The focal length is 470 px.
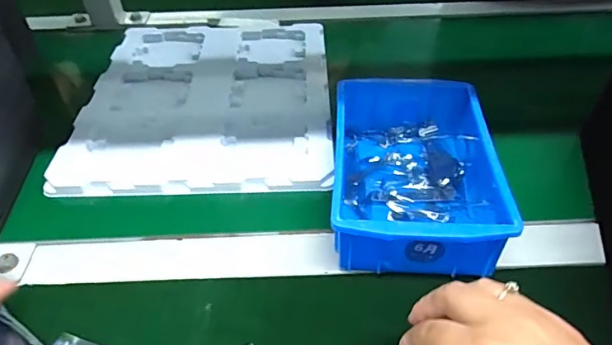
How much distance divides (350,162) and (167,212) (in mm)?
196

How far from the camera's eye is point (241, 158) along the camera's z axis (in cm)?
47.2

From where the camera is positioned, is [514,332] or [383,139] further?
[383,139]

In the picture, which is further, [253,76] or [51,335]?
[253,76]

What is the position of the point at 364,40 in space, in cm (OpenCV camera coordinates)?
(11.0, -24.8, 87.8)

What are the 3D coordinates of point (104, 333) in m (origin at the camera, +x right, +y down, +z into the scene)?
(-0.144, 0.115, 0.333)

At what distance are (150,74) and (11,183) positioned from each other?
21.5 centimetres

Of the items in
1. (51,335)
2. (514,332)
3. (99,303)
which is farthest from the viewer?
(99,303)

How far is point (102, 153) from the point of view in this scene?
48.2 centimetres

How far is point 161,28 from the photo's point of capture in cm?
68.4

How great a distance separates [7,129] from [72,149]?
58mm

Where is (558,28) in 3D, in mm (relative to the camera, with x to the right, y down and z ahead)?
(363, -207, 669)

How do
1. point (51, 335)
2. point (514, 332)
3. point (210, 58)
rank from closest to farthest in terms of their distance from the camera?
point (514, 332), point (51, 335), point (210, 58)

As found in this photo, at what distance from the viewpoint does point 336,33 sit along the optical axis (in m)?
0.886

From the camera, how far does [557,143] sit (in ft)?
1.770

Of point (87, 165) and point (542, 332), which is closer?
point (542, 332)

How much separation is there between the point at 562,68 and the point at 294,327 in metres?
0.438

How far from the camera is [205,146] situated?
1.589ft

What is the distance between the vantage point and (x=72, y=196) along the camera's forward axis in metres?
0.456

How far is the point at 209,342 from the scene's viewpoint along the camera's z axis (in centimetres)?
33.2

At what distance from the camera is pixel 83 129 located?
0.506 m

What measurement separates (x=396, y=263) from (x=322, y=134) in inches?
6.76

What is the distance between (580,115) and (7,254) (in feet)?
1.919
